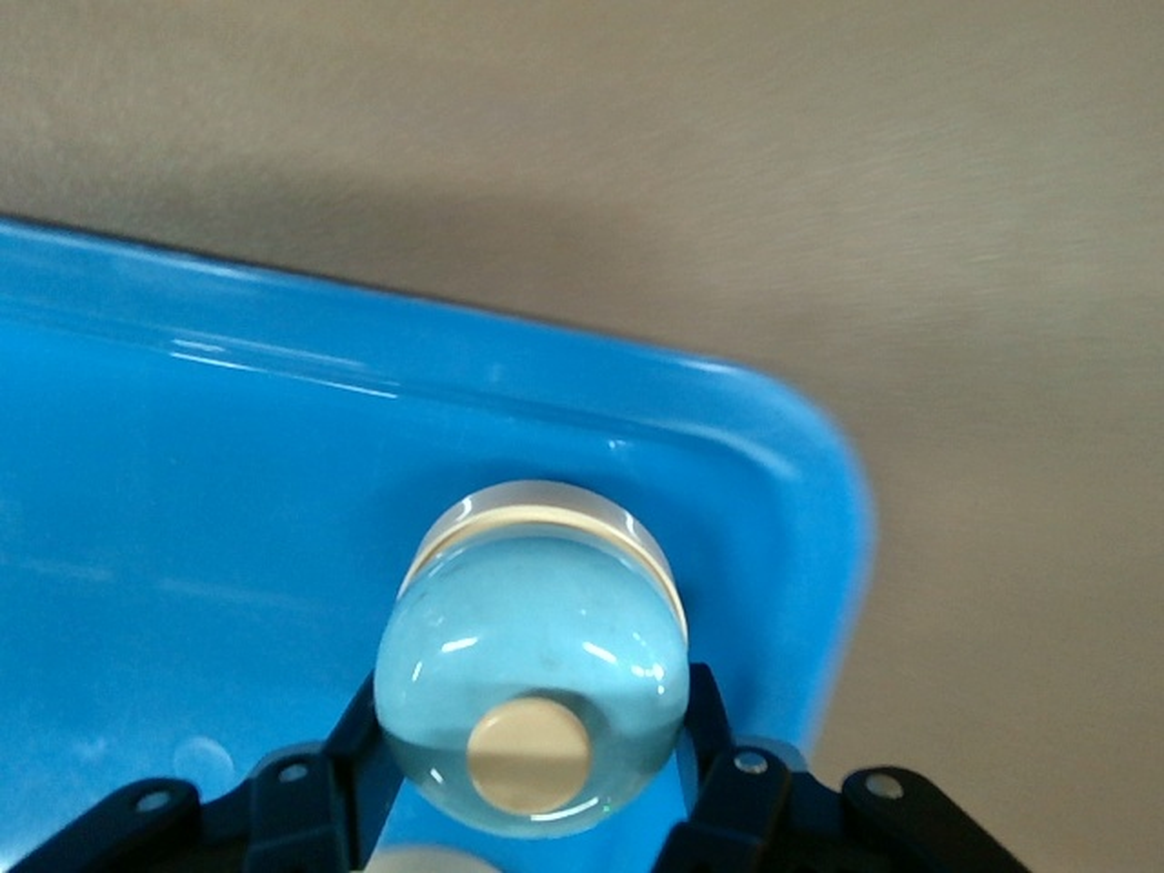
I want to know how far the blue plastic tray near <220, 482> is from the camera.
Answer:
16.0 cm
